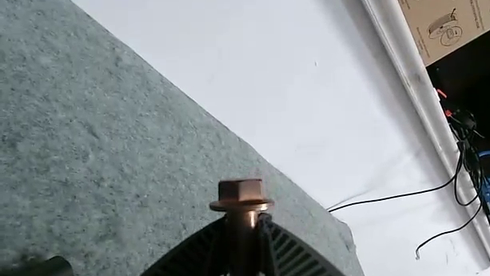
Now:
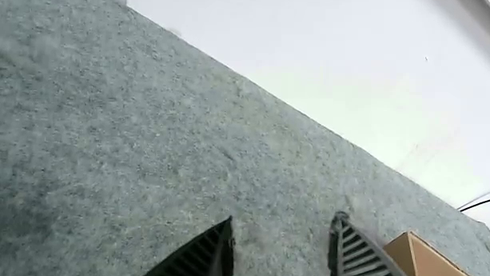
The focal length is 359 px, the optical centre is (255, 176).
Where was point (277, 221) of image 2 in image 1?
[146, 214]
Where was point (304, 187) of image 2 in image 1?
[182, 178]
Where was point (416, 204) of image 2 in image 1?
[291, 203]
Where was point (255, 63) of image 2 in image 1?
[141, 32]
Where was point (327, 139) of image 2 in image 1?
[214, 129]
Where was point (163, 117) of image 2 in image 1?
[5, 73]
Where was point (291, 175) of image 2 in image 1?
[169, 163]
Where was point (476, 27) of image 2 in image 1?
[361, 43]
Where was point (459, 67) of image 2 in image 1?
[342, 78]
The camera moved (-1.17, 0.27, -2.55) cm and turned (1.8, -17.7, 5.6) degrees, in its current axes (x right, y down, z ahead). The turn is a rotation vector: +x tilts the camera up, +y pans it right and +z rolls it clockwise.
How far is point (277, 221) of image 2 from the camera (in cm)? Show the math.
In image 1: (146, 214)
Lens distortion: small
With the camera's turn undone = (146, 214) rotated by (-1.8, 17.7, -5.6) degrees = (264, 228)
Parallax in x = 264 - 277 = -13 px
Pixels from centre = 264 - 255 = 9 px
Depth = (focal length · move right - pixels from centre · move ahead) / parallax = (359 · (-1.17) - 9 · (-2.55)) / (-13) = (-420.03 - (-22.95)) / (-13) = -397.08 / (-13) = 30.5 cm
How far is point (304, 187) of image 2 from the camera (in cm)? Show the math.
In image 1: (182, 178)
Lens distortion: small
With the camera's turn undone = (182, 178) rotated by (-1.8, 17.7, -5.6) degrees = (295, 191)
Parallax in x = 295 - 304 = -9 px, too small to triangulate
Estimated depth ≈ 37.2 cm
